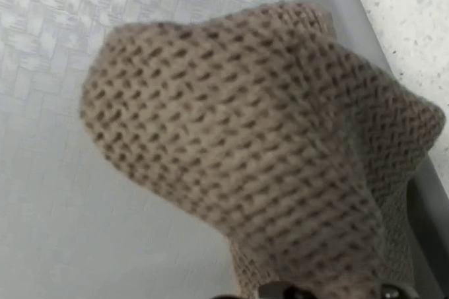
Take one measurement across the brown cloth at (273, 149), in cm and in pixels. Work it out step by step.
Physical span ≈ 5.8 cm
Opposite edges: (210, 224), (355, 54)
Apparent span = sqrt((355 - 210)^2 + (224 - 54)^2) = 223 px
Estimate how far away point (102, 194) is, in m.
0.269
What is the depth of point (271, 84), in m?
0.112
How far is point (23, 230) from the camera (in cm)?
27.4
